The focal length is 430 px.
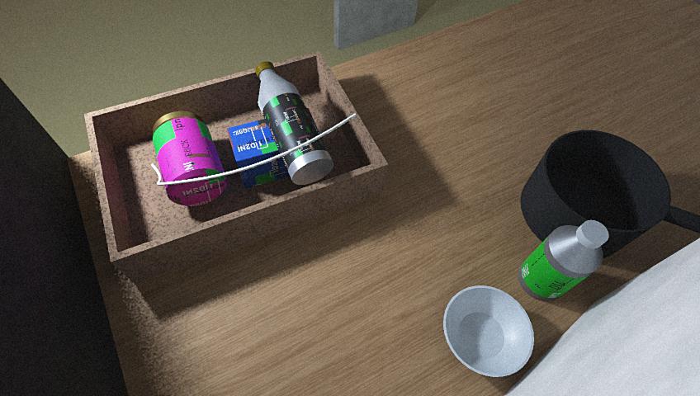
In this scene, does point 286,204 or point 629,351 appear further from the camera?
point 286,204

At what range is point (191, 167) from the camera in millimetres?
588

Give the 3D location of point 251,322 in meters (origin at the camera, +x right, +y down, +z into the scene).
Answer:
(-0.130, 0.164, 0.567)

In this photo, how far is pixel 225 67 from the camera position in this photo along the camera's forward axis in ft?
5.97

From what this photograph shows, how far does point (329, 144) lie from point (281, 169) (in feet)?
0.34

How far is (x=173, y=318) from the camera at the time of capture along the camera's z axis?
0.57 meters

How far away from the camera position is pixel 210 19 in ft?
6.50

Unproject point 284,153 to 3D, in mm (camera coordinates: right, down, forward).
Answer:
(-85, -57, 556)

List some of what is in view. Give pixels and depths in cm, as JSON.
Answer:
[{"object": "jar", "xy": [187, 158], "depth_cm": 59.5}, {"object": "bottle", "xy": [291, 127], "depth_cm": 59.9}]

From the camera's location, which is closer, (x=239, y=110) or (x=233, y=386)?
(x=233, y=386)

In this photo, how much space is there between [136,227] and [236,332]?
22.2 centimetres

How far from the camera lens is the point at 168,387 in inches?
20.60

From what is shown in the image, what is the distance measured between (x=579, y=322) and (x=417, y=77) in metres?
0.50

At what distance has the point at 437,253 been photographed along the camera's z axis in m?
0.63

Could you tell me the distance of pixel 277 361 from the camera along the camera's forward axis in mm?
543

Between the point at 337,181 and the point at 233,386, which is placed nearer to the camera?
the point at 233,386

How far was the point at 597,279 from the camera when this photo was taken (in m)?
0.62

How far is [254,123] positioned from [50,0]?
201.8cm
